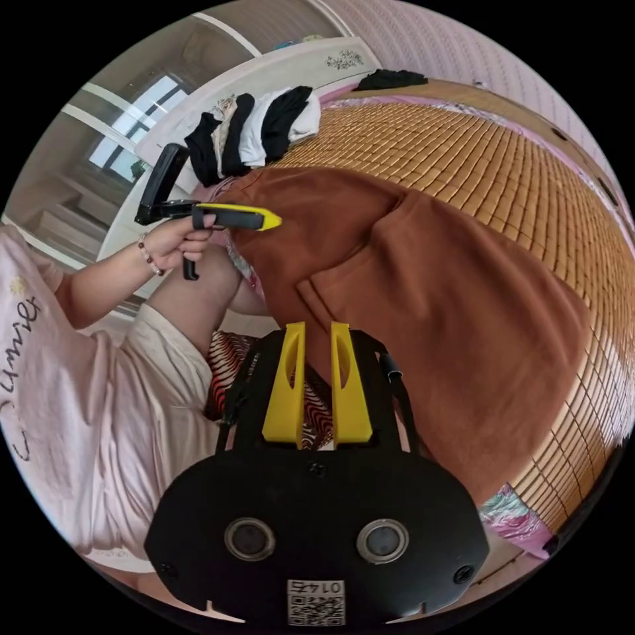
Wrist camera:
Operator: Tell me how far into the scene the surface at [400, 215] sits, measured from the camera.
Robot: Somewhere near 22.4 cm.
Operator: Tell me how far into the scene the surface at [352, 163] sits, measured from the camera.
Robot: Somewhere near 33.6 cm.
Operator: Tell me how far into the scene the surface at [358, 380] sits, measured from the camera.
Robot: Somewhere near 7.8 cm.
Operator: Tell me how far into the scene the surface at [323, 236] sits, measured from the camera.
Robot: Somewhere near 27.5 cm.
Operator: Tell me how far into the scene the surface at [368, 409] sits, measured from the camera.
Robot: Somewhere near 6.6 cm.
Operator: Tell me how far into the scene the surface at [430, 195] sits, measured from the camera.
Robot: Somewhere near 23.7 cm.
